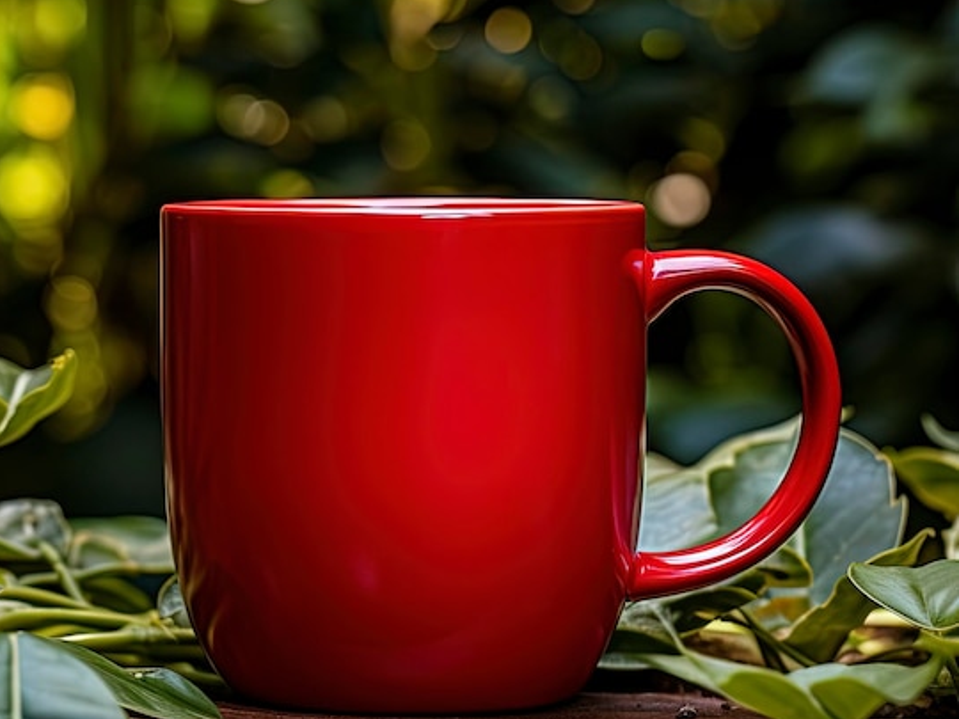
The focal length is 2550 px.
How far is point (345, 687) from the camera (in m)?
0.457
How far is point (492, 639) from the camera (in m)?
0.455
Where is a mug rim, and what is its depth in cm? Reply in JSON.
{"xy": [402, 206], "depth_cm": 47.0}
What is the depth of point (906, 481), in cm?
54.6
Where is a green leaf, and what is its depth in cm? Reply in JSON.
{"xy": [803, 691], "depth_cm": 39.3}
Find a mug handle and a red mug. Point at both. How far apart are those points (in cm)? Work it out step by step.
Mug handle: pixel (812, 421), depth ≈ 46.6 cm
Red mug: pixel (434, 442), depth ≈ 44.6 cm
Gap across the image ≈ 6.9 cm
Depth gap = 46.6 - 44.6 = 2.0 cm
Straight-line distance = sqrt(gap across the image^2 + depth gap^2) = sqrt(6.9^2 + 2.0^2) = 7.2 cm
